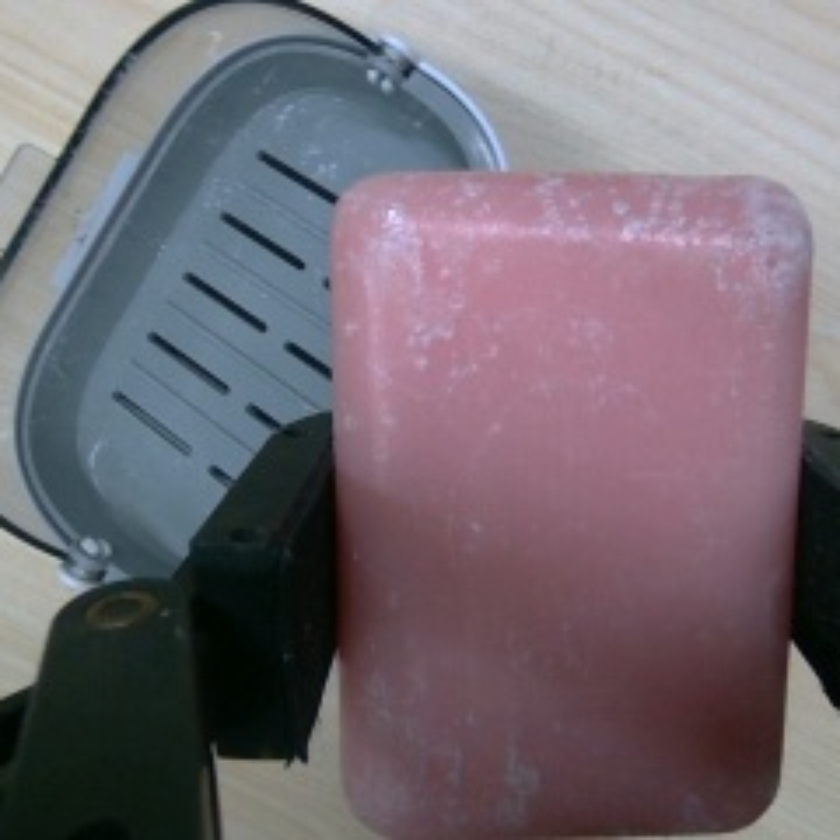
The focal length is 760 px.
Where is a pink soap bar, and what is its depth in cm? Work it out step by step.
Position in the image: (568, 316)
Endpoints: (341, 505), (796, 505)
Apparent size = 796 − 341 = 455 px
True size ≈ 4.8 cm
Depth = focal length × true size ÷ apparent size = 760 × 4.8 ÷ 455 = 8.0 cm
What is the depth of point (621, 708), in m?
0.080
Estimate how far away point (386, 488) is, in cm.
7.8
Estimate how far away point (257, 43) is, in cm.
16.4
